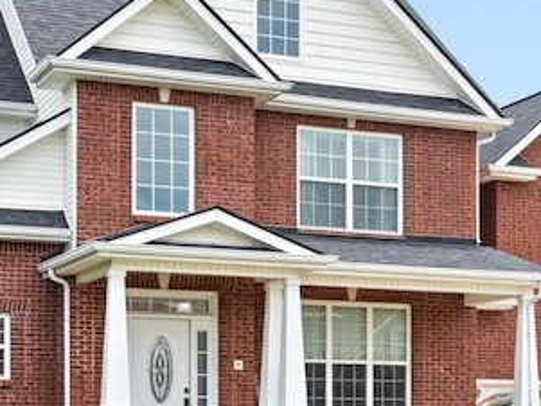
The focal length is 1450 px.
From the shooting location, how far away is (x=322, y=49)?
24231mm

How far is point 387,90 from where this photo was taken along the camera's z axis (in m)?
24.5

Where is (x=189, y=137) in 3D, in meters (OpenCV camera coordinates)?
(-1.24, -1.00, 22.06)

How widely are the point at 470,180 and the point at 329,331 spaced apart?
12.5 feet

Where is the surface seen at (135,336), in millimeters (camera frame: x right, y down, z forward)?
(-2040, 2027, 21823)

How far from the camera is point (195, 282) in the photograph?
72.3 feet

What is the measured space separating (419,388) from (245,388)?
330cm

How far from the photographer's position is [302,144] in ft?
77.8

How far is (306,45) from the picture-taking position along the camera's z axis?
24145mm

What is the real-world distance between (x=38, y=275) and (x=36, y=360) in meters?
1.25

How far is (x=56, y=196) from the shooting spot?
71.7 ft

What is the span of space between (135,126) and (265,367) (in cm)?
410

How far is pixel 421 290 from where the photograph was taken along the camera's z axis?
22603mm

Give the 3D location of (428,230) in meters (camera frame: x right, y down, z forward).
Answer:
(2.67, 0.47, 24.50)

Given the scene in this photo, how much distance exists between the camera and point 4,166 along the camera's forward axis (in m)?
21.6

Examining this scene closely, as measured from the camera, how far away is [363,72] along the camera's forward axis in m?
24.4

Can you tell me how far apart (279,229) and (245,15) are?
140 inches

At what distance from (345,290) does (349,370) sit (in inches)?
52.2
